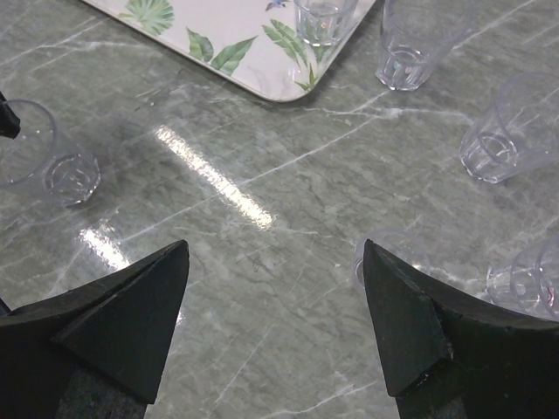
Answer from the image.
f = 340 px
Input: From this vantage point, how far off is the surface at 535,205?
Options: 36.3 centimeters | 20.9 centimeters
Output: 36.3 centimeters
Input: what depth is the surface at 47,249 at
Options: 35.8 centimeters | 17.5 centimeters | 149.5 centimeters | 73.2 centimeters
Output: 35.8 centimeters
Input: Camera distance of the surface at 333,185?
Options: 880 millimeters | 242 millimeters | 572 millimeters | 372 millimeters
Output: 372 millimeters
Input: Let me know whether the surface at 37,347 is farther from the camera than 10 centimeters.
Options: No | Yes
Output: No
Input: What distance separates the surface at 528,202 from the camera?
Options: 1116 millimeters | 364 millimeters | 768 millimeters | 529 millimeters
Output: 364 millimeters
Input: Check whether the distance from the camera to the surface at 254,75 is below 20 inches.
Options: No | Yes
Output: Yes
